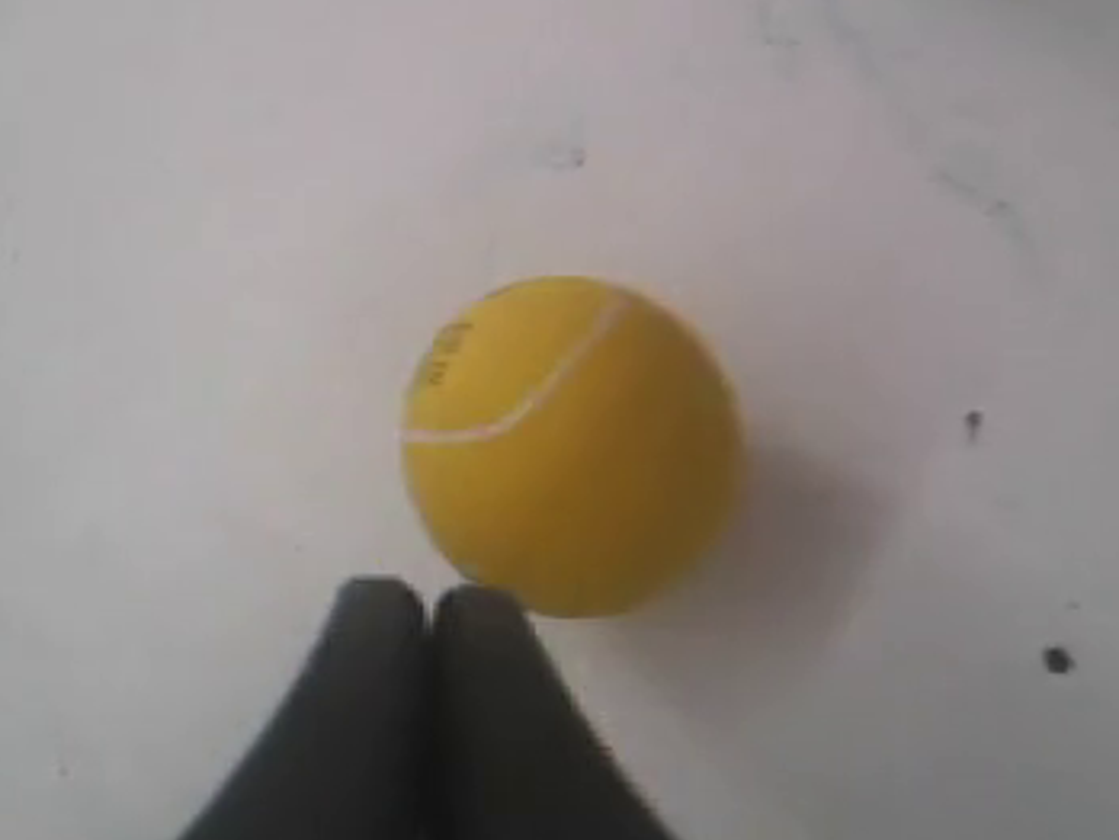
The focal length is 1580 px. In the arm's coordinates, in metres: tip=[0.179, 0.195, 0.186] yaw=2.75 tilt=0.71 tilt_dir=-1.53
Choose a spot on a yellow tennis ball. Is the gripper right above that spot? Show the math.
Yellow tennis ball: at (572, 424)
Spot straight below the gripper: (745, 724)
Gap right in the image ≈ -0.016 m
Gap up in the image ≈ 0.043 m
Image right, in the arm's axes = (cos(yaw), sin(yaw)) = (cos(2.75), sin(2.75)) = (-0.924, 0.382)
Image up, in the arm's axes = (-sin(yaw), cos(yaw)) = (-0.382, -0.924)
Move = gap right × image right + gap up × image up = -0.016 × (-0.924, 0.382) + 0.043 × (-0.382, -0.924) = (-0.002, -0.046) m
Goal = tip + move = (0.179, 0.195) + (-0.002, -0.046) = (0.177, 0.149) m
Distance to move = √((-0.002)² + (-0.046)²) = 0.046 m
Lined up (within 0.02 m)? 0.046 ≥ 0.02, so no
